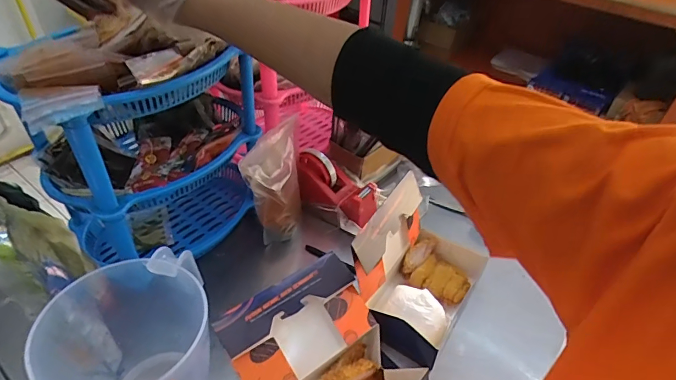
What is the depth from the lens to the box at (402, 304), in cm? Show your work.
Edge pixels: (408, 171), (431, 369)
True span across the line of sight ≈ 26.7 cm
Apparent span = √((431 − 408)² + (369 − 171)²) = 199 px
Focal length ≈ 430 px
Depth = focal length × true span ÷ apparent span = 430 × 26.7 ÷ 199 = 57.7 cm
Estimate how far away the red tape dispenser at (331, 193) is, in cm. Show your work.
Edge pixels: (296, 163), (375, 212)
True span across the line of sight ≈ 15.5 cm
Apparent span = √((375 − 296)² + (212 − 163)²) = 93 px
Depth = focal length × true span ÷ apparent span = 430 × 15.5 ÷ 93 = 71.7 cm
